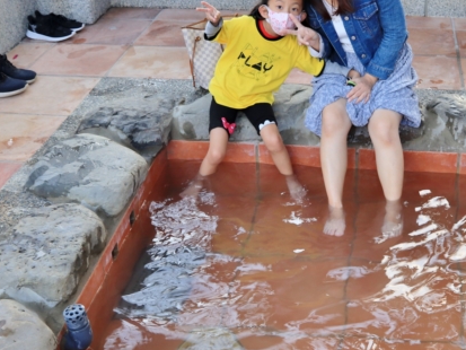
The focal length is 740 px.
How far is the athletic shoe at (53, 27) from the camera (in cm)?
507.0
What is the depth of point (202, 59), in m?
3.760
